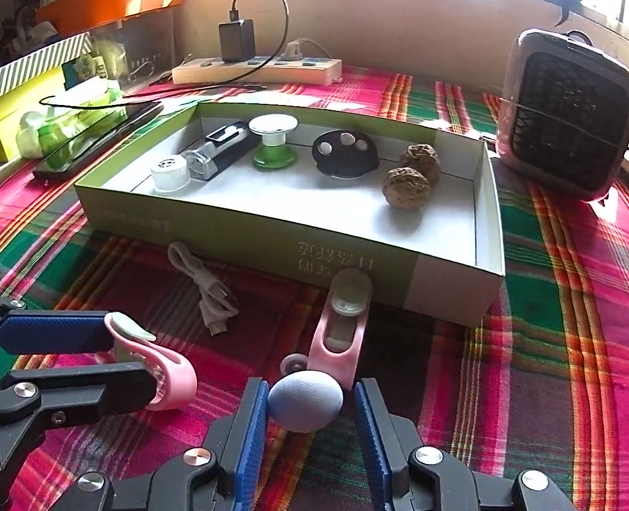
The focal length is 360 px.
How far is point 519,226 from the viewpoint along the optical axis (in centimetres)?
21.5

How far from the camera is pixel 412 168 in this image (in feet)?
0.736

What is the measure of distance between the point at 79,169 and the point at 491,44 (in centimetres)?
59.0

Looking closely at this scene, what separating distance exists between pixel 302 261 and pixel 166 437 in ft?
0.311

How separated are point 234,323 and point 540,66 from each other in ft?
0.921

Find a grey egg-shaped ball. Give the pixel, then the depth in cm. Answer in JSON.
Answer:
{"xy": [306, 408], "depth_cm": 10.4}

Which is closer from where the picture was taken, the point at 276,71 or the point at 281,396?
the point at 281,396

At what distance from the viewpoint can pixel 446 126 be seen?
0.340 metres

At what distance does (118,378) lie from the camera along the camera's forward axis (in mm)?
98

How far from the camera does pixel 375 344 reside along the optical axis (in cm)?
14.8

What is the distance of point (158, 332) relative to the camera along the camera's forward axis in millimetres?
151

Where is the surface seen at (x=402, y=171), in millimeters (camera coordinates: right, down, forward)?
(53, -52, 208)

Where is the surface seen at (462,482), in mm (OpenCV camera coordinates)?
(33, 49, 62)

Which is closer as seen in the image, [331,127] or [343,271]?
[343,271]

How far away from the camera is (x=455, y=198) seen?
22.9 cm

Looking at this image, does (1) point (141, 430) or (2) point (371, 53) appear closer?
(1) point (141, 430)

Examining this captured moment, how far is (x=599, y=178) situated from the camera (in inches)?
8.63

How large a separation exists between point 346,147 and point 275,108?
0.075 metres
